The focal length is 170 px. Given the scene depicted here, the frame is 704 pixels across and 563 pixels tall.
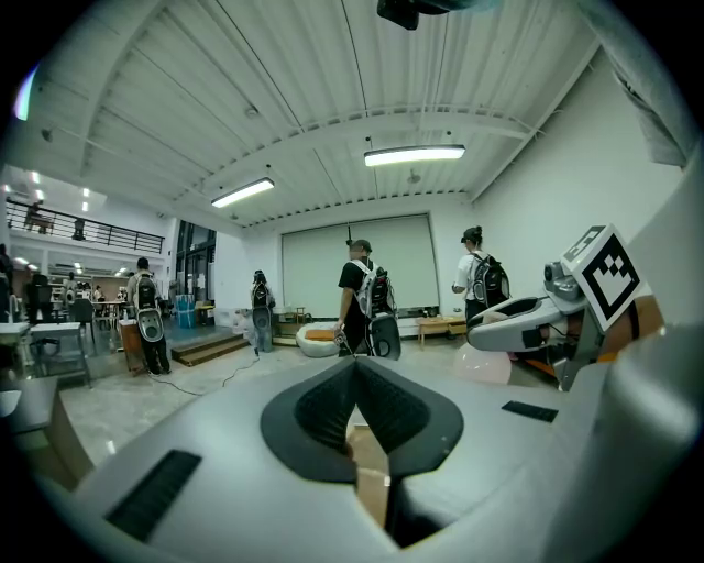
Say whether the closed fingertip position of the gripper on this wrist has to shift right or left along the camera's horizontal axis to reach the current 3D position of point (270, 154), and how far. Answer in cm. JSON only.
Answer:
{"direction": "left", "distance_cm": 110.4}

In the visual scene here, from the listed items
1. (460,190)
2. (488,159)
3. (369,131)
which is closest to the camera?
(369,131)

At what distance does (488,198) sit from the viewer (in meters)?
2.49

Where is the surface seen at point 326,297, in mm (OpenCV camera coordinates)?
(-615, 450, 3706)

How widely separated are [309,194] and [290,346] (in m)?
3.08

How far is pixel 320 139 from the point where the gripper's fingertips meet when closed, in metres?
2.25

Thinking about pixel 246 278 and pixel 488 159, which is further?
pixel 246 278

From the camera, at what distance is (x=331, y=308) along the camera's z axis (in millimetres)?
3674

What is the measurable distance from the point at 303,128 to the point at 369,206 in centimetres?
215.7

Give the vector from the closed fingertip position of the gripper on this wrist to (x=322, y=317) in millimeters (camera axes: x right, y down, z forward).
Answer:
(-705, 856, 3590)

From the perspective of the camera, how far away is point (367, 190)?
9.843ft

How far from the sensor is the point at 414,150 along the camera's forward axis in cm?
151.1

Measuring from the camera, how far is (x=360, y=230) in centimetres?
362.3

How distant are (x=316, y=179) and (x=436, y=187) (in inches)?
91.98

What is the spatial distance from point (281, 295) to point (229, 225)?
7.290ft

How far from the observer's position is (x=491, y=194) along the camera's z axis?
239.4 cm

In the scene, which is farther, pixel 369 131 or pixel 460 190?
pixel 460 190

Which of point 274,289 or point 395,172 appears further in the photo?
point 274,289

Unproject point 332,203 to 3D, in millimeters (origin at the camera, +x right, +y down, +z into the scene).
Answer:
(-449, -1622, 3437)

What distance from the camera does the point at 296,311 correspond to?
137.63 inches

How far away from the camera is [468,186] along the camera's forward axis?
2.76m

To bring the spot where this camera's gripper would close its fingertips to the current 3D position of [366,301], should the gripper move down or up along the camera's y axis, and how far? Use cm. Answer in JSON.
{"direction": "down", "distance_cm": 17.3}

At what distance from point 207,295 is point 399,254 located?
5.85 meters

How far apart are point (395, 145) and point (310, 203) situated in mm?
2091

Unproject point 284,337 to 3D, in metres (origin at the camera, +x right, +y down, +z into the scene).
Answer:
(-1.478, 1.278, 3.289)

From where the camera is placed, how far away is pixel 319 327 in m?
3.22

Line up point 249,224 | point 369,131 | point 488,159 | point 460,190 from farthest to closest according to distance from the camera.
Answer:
point 249,224, point 460,190, point 488,159, point 369,131
